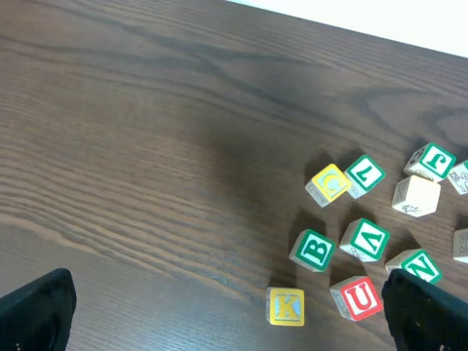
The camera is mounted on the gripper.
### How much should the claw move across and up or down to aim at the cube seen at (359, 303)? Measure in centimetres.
11.7 right / 15.1 down

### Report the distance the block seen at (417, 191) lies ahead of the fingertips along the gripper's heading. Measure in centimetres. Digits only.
20.0

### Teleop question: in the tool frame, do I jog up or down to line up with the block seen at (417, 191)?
down

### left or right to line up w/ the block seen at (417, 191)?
right

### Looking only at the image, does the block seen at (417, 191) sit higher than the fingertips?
yes

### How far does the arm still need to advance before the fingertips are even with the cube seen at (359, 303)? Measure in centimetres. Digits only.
13.0

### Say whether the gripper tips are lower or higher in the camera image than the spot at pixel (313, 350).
higher

